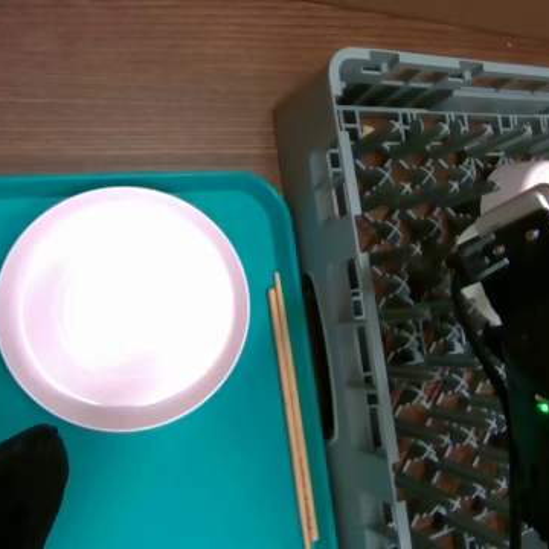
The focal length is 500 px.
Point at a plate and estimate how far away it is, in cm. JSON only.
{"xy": [121, 296], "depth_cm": 39.2}
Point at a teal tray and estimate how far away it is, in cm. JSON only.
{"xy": [185, 485], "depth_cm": 40.0}
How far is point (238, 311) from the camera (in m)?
0.420
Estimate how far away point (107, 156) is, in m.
0.406
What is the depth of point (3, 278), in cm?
35.2
